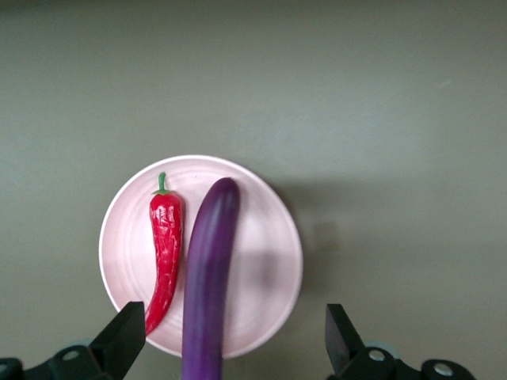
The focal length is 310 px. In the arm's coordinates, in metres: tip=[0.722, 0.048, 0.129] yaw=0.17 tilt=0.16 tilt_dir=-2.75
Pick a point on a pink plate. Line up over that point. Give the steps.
Pink plate: pixel (266, 264)
Spot straight below the gripper: (266, 242)
Offset right in the picture: about 0.000 m
Offset up in the picture: about -0.022 m
Picture right, in the arm's axes = (cos(yaw), sin(yaw)) = (cos(0.17), sin(0.17)) = (0.986, 0.169)
Picture up, in the arm's axes = (-sin(yaw), cos(yaw)) = (-0.169, 0.986)
Move = offset right * picture right + offset up * picture up = 0.000 * (0.986, 0.169) + (-0.022) * (-0.169, 0.986) = (0.004, -0.022) m
Goal = tip + move = (0.722, 0.048) + (0.004, -0.022) = (0.726, 0.026) m
Distance to move = sqrt(0.004^2 + (-0.022)^2) = 0.022 m
Lined up before the move (within 0.02 m)? 0.022 >= 0.02, so no
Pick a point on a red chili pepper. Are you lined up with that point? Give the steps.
Red chili pepper: pixel (166, 205)
Spot straight below the gripper: (266, 242)
Offset right in the picture: about -0.091 m
Offset up in the picture: about 0.038 m
Picture right, in the arm's axes = (cos(yaw), sin(yaw)) = (cos(0.17), sin(0.17)) = (0.986, 0.169)
Picture up, in the arm's axes = (-sin(yaw), cos(yaw)) = (-0.169, 0.986)
Move = offset right * picture right + offset up * picture up = -0.091 * (0.986, 0.169) + 0.038 * (-0.169, 0.986) = (-0.096, 0.022) m
Goal = tip + move = (0.722, 0.048) + (-0.096, 0.022) = (0.626, 0.070) m
Distance to move = sqrt((-0.096)^2 + 0.022^2) = 0.098 m
Lined up (within 0.02 m)? 0.098 >= 0.02, so no
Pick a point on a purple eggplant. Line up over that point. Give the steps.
Purple eggplant: pixel (211, 239)
Spot straight below the gripper: (266, 242)
Offset right in the picture: about -0.043 m
Offset up in the picture: about 0.010 m
Picture right, in the arm's axes = (cos(yaw), sin(yaw)) = (cos(0.17), sin(0.17)) = (0.986, 0.169)
Picture up, in the arm's axes = (-sin(yaw), cos(yaw)) = (-0.169, 0.986)
Move = offset right * picture right + offset up * picture up = -0.043 * (0.986, 0.169) + 0.010 * (-0.169, 0.986) = (-0.044, 0.003) m
Goal = tip + move = (0.722, 0.048) + (-0.044, 0.003) = (0.678, 0.051) m
Distance to move = sqrt((-0.044)^2 + 0.003^2) = 0.044 m
Lined up before the move (within 0.02 m)? 0.044 >= 0.02, so no
